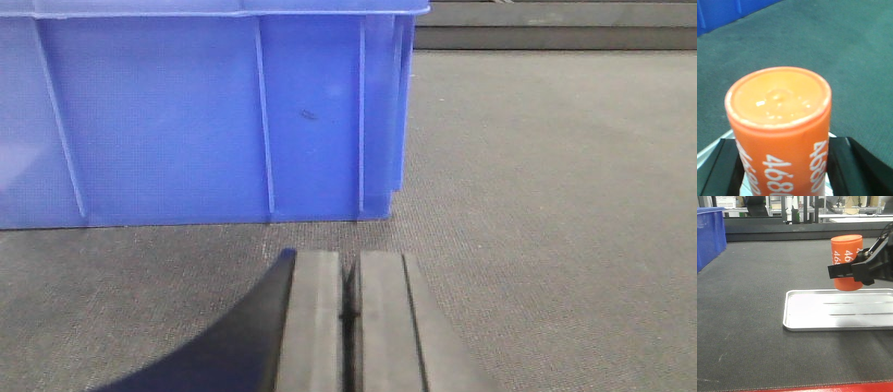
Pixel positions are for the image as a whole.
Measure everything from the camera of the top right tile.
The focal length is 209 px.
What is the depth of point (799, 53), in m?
0.374
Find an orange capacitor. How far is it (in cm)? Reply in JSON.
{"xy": [779, 127], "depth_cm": 6.9}
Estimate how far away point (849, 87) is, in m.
0.301
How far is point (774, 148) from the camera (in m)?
0.073
